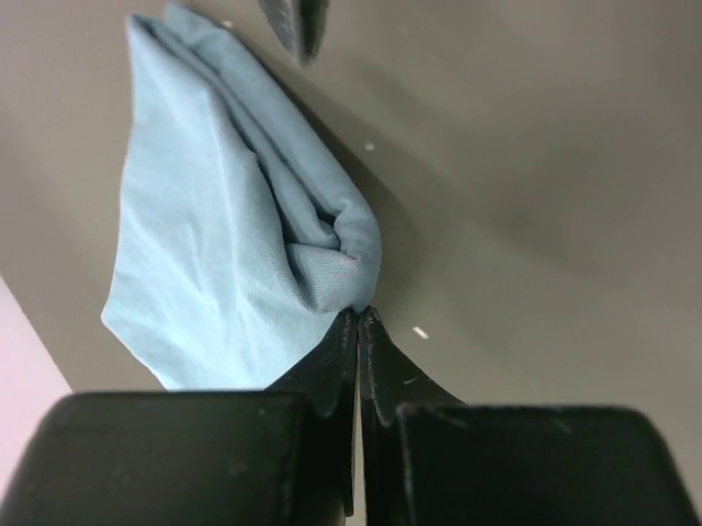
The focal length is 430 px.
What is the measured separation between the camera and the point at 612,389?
16.0 centimetres

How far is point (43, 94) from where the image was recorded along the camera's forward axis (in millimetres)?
378

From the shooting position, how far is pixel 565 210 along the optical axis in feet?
0.497

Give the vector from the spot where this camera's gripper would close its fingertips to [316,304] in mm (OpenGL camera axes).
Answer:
(-17, 3, -26)

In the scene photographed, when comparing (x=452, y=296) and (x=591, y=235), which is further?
(x=452, y=296)

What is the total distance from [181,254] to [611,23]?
0.235 m

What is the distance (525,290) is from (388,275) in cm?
6.5

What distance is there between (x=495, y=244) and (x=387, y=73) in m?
0.083

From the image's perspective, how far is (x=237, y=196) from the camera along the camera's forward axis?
192mm

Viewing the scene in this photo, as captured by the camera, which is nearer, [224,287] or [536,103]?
[536,103]

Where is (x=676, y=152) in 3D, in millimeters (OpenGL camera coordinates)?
(97, 34, -128)

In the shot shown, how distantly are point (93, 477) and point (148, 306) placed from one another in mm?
306

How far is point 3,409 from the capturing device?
0.598 meters

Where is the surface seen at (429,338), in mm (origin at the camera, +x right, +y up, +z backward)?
(35, -35, -204)

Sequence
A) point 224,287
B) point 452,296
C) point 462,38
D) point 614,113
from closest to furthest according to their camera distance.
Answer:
point 614,113, point 462,38, point 452,296, point 224,287

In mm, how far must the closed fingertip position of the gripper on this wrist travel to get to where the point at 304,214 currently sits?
60

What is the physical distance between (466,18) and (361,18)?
0.153 ft

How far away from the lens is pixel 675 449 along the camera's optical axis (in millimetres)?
153

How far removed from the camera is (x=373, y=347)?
104 mm

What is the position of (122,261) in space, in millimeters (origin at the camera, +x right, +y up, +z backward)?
(-166, 2, -302)

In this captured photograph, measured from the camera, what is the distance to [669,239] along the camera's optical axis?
135 mm

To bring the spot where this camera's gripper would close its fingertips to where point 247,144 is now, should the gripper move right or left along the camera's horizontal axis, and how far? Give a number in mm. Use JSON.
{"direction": "left", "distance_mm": 53}

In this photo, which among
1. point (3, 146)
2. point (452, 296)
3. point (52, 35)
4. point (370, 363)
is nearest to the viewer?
point (370, 363)

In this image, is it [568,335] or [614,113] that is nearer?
[614,113]

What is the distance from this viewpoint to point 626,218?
14.1 cm

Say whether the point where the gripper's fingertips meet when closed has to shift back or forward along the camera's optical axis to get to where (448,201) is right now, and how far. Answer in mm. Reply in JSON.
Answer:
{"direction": "forward", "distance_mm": 28}

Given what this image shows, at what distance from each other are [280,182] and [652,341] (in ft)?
0.518
